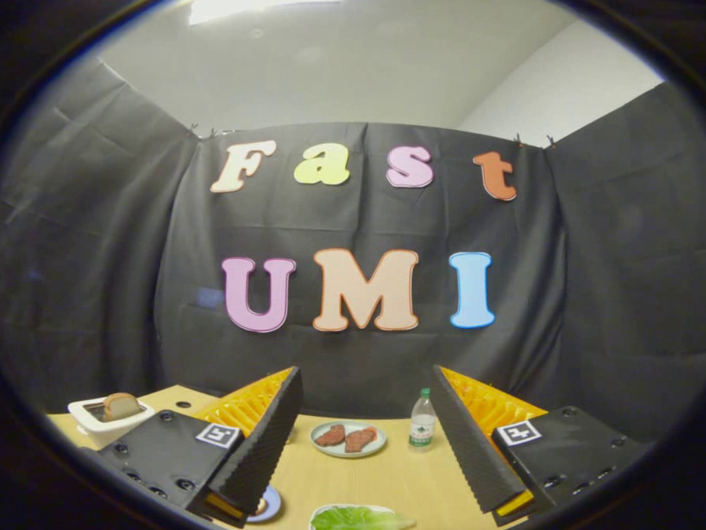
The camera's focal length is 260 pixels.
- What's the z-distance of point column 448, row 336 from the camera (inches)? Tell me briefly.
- Close to 31.4 inches.
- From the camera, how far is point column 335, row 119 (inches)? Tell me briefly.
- It's roughly 83.0 inches from the lens.
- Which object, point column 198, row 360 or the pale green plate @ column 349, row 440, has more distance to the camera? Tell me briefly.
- Point column 198, row 360 is more distant.
